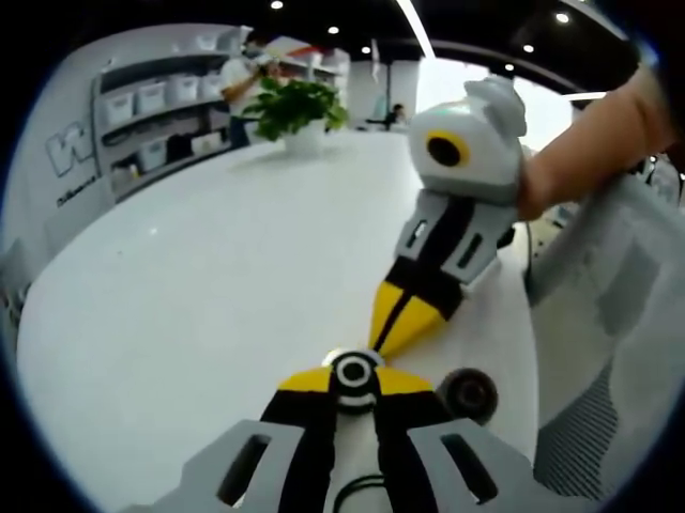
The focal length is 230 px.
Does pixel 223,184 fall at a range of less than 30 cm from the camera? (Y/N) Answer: N
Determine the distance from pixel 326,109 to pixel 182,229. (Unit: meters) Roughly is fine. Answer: approximately 0.55 m
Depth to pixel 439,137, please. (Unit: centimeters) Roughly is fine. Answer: approximately 11 cm
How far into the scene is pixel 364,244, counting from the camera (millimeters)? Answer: approximately 267 mm
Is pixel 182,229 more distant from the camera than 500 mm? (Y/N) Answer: N
